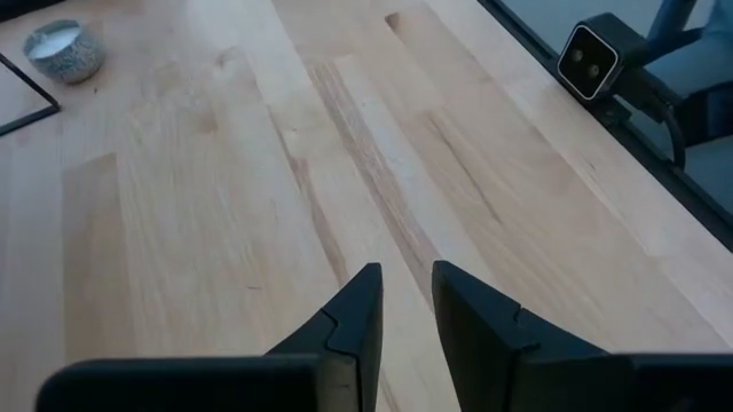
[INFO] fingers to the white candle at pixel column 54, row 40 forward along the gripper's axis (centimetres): 30
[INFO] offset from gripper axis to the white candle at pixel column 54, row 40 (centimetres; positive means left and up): +32, +9
